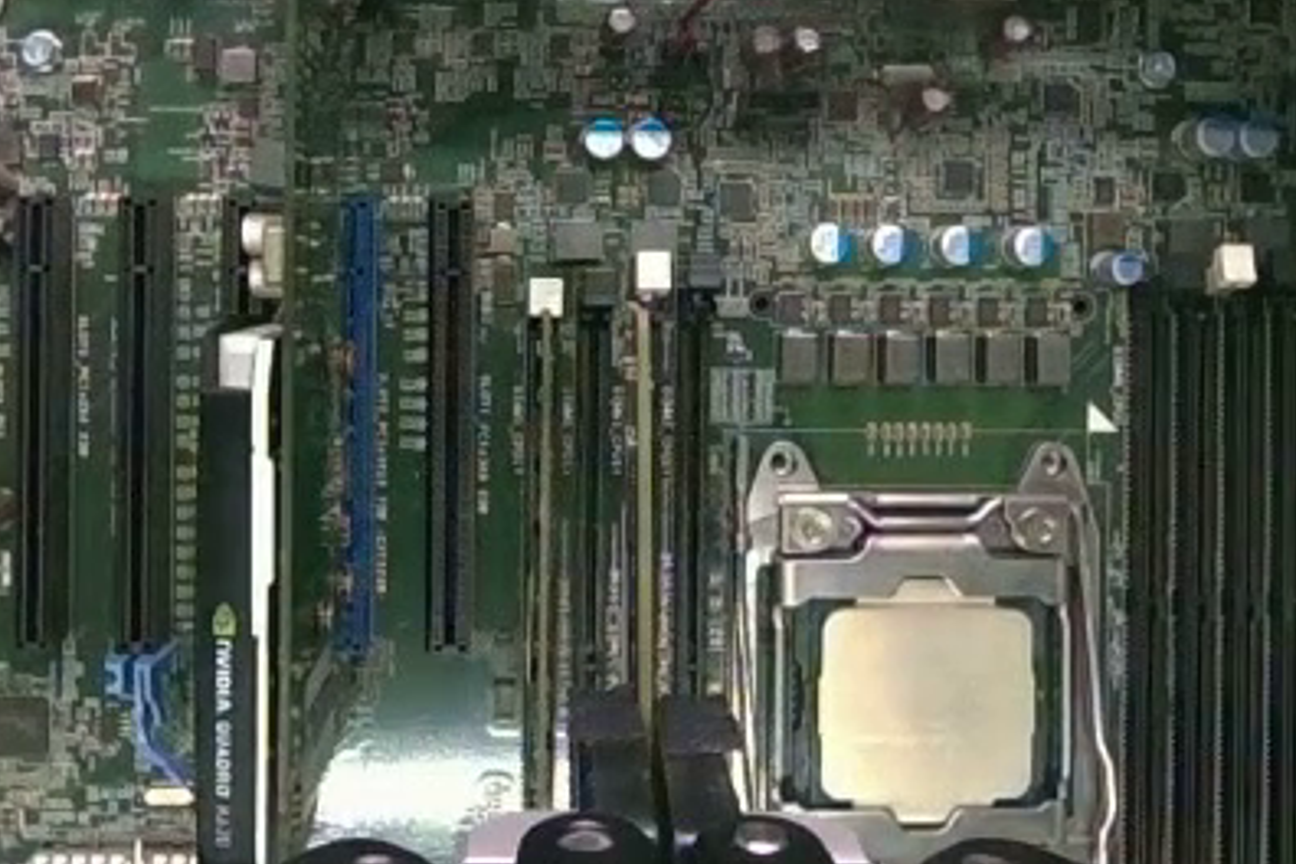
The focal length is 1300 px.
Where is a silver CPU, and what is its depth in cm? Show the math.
Pixel: (934, 711)
Opposite edges: (927, 587), (927, 823)
Size in the image = 823 - 587 = 236 px
Actual size ≈ 4.7 cm
Distance from the camera = focal length × actual size / size in the image = 1300 × 4.7 / 236 = 25.9 cm
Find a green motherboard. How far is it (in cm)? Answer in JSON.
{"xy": [898, 103], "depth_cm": 26.7}
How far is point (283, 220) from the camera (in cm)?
19.2
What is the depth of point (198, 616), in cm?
19.3
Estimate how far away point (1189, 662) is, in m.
0.26
